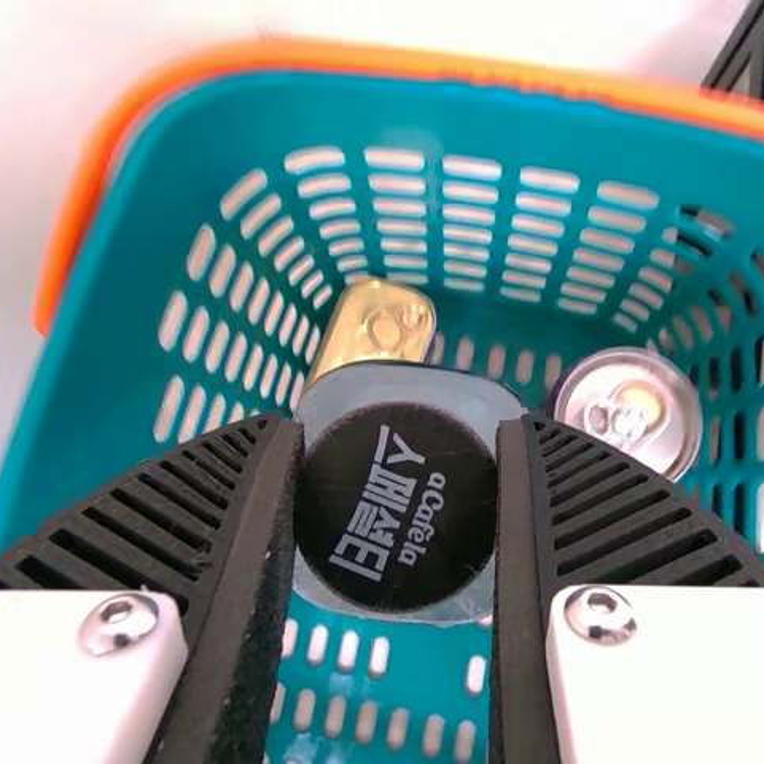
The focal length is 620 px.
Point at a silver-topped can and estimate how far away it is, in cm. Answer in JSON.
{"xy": [631, 411], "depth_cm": 22.7}
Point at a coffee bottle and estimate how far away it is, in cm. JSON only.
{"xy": [397, 508], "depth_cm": 11.2}
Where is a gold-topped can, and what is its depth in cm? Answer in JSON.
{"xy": [378, 325], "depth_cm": 34.4}
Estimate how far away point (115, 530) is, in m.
0.088
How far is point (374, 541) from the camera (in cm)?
11.1
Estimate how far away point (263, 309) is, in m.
0.301
